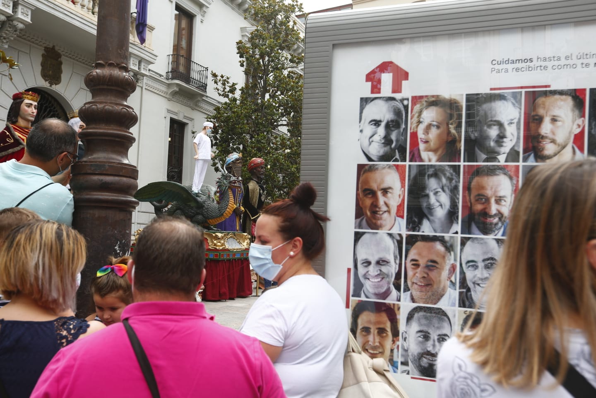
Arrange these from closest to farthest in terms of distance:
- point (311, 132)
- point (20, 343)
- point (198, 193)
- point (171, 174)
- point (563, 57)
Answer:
point (20, 343) → point (563, 57) → point (311, 132) → point (198, 193) → point (171, 174)

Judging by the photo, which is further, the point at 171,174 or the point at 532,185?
the point at 171,174

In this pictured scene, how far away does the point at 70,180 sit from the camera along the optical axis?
3.47 metres

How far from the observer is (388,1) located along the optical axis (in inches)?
914

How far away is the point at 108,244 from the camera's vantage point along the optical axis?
326 centimetres

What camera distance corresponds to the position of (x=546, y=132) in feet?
8.95

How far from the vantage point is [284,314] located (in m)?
2.25

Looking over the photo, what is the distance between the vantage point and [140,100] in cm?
1866

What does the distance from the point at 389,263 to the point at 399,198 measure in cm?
37

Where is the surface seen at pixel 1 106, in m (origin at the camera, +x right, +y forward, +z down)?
(-7.43, 13.41, -2.31)

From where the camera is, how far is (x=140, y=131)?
18.5 meters

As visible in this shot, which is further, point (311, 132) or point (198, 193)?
point (198, 193)

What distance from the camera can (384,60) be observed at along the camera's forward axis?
310cm

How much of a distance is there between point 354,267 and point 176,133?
62.6 ft

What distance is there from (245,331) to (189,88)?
1927 cm

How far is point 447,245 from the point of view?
2885mm

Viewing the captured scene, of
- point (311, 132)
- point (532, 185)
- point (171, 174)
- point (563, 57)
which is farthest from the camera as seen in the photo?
point (171, 174)

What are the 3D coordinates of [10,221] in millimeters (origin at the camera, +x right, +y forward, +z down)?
(-1245, 2320, 96)

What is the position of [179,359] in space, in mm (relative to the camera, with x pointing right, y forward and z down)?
(-322, 1459, 436)

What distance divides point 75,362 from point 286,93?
18.8m

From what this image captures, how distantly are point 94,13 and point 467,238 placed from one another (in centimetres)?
1517

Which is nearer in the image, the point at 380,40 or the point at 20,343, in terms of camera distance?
the point at 20,343

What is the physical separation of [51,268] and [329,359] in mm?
1178
